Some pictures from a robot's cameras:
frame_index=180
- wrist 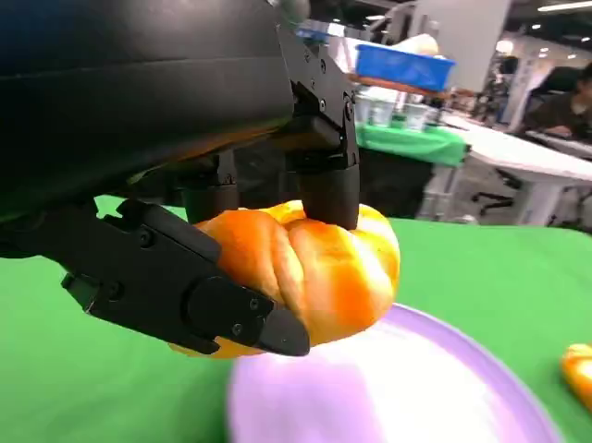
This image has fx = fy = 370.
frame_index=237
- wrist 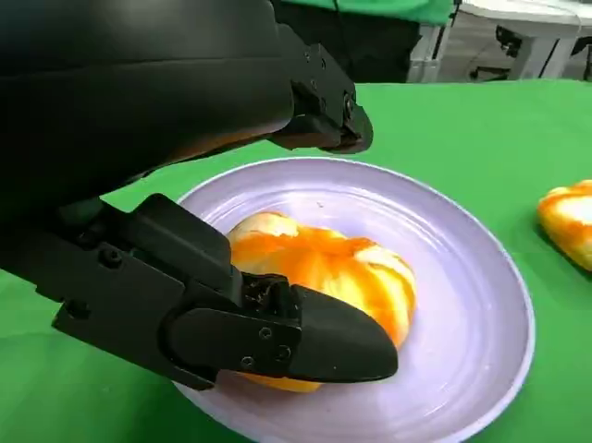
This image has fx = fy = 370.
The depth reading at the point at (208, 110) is 6.7 centimetres.
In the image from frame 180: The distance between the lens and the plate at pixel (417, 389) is 25.2 centimetres.
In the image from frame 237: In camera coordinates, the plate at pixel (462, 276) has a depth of 20.9 centimetres.
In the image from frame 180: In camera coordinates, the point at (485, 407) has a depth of 24.2 centimetres.
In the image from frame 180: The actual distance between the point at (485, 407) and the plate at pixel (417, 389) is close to 4.6 centimetres.
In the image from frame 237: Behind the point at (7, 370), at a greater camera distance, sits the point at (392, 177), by 9.7 centimetres.
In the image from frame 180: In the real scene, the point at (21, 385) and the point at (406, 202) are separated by 81.8 centimetres, point to point.
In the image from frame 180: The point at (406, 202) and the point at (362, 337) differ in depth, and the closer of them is the point at (362, 337).
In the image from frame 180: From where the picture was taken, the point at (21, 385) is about 21.5 centimetres away.
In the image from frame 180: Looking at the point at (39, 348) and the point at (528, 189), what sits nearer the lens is the point at (39, 348).
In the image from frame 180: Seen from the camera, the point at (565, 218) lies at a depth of 293.1 centimetres.
